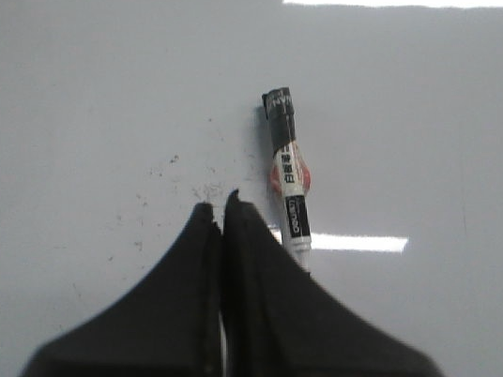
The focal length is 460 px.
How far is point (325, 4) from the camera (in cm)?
39.4
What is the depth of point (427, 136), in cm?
36.4
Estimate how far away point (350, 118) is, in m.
0.37
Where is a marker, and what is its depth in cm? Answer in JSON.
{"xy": [289, 174], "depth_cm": 32.6}
